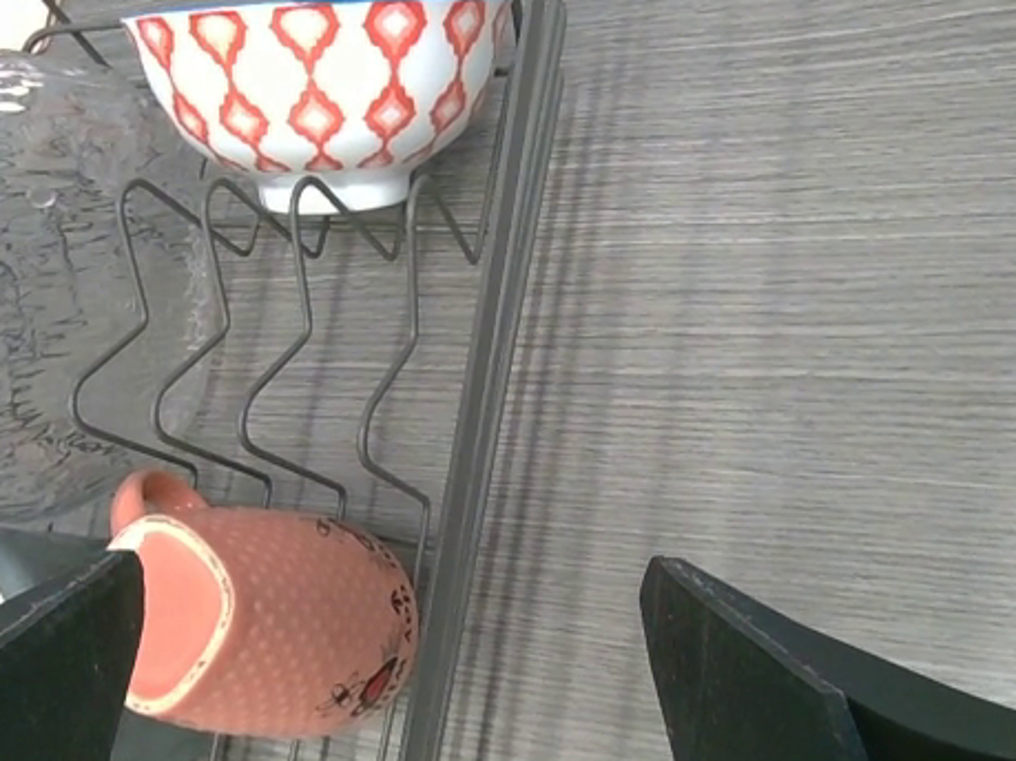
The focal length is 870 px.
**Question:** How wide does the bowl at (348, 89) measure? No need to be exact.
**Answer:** Just about 5 centimeters.

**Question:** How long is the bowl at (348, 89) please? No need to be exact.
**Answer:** It's about 9 centimeters long.

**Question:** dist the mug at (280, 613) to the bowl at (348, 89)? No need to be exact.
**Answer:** About 14 centimeters.

